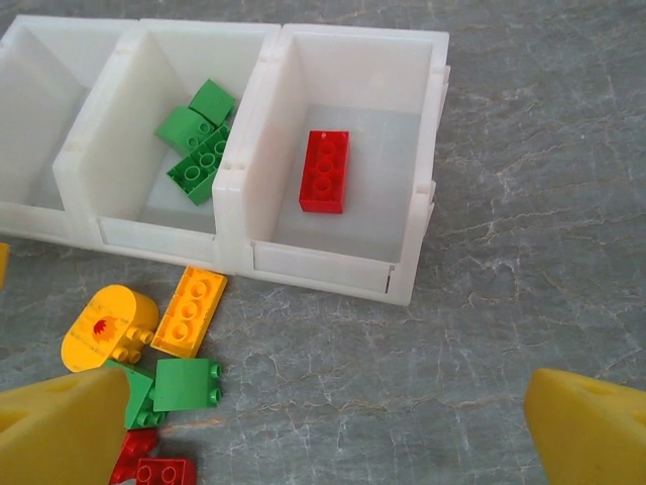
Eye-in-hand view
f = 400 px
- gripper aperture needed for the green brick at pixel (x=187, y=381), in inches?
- I'd put it at 1.6in.
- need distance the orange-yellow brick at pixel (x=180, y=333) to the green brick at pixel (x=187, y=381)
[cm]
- Estimated: 4.2cm.
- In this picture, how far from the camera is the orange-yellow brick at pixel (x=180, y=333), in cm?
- The depth is 28.5cm.
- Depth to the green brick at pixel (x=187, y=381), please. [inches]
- The depth is 10.0in.
